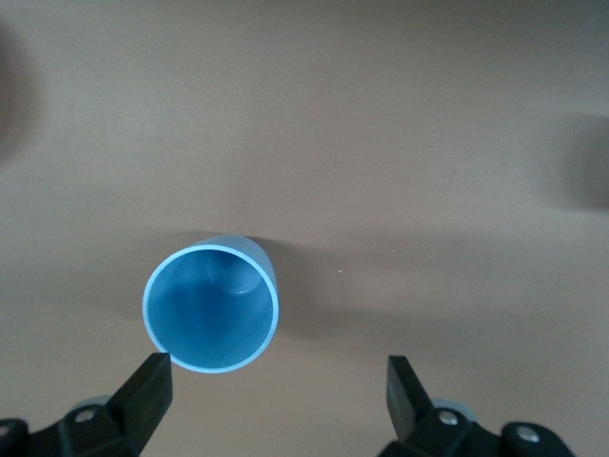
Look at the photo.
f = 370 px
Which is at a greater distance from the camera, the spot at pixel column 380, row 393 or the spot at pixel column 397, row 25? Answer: the spot at pixel column 380, row 393
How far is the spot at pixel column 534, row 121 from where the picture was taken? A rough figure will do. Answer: 31 cm
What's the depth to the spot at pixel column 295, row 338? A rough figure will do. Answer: 33 cm
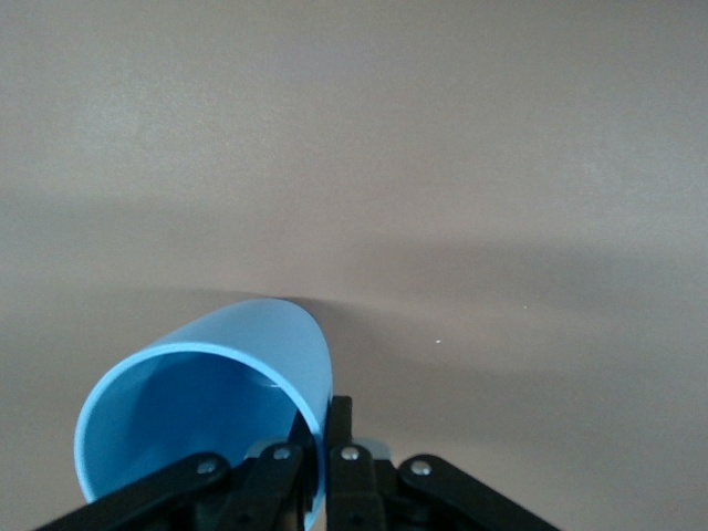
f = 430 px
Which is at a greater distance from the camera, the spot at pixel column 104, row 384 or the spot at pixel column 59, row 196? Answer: the spot at pixel column 59, row 196
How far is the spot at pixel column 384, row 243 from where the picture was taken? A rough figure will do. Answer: 22 cm
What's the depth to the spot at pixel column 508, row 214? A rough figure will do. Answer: 22 cm
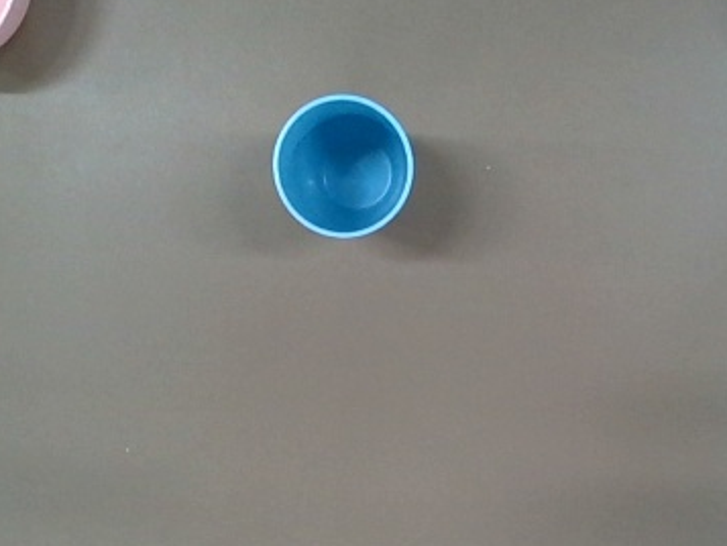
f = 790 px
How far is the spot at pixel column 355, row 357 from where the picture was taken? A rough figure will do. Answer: 57 cm
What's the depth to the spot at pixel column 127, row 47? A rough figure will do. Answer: 57 cm
